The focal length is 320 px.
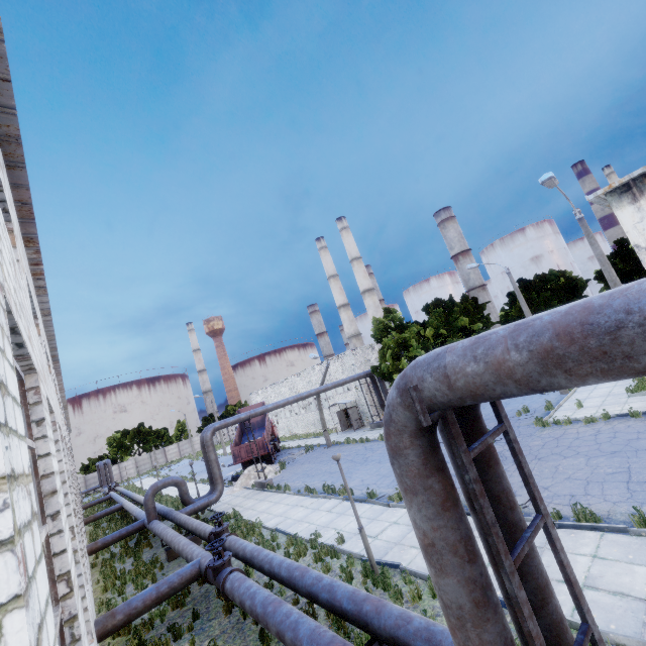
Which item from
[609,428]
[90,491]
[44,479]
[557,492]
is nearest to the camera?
[44,479]

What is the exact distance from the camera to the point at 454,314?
32.4m

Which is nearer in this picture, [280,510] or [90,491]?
[280,510]

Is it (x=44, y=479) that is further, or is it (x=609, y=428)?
(x=609, y=428)

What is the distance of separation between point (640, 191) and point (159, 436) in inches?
3356

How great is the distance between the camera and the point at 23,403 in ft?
14.7

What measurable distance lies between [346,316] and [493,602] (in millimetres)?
58092

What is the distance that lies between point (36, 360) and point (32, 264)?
557cm

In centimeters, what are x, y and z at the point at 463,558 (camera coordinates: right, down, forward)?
(138, 231, 317)

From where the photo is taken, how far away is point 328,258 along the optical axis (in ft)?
208

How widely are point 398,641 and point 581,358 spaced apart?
601 centimetres

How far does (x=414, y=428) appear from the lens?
3.31 metres

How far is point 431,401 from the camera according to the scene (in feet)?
10.0

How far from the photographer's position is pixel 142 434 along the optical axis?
70.4 m

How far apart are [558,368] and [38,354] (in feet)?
25.5

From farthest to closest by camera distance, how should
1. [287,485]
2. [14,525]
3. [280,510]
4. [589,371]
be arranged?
[287,485], [280,510], [589,371], [14,525]

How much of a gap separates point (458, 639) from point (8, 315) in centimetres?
526

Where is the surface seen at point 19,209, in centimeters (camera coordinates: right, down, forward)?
(-652, -244, 695)

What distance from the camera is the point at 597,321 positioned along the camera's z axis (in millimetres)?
2051

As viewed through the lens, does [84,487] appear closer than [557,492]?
No

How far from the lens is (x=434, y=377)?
2.97 metres

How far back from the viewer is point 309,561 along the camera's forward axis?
35.9 ft

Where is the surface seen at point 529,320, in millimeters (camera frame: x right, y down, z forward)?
(1583, -19, 2477)
